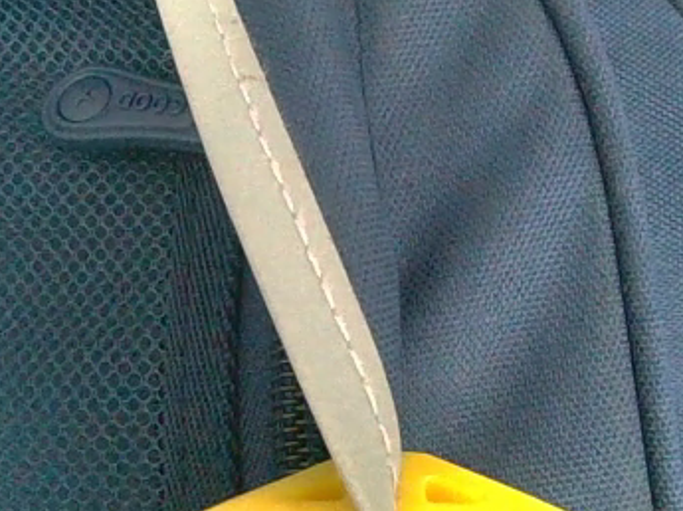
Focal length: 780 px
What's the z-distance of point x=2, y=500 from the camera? Maybe 0.10 m.
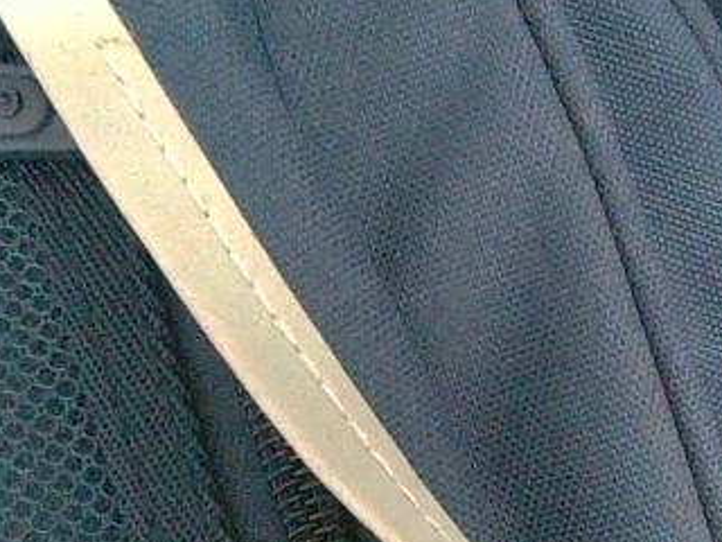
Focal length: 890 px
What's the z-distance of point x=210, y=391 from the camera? Maybe 0.11 m.
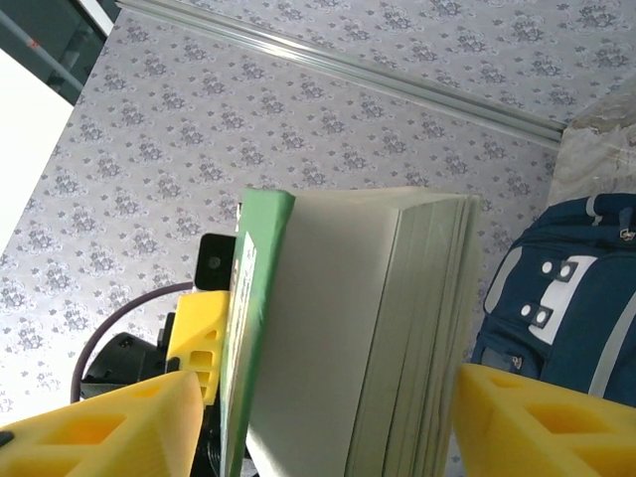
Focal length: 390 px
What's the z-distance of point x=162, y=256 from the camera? Maybe 0.73 m.
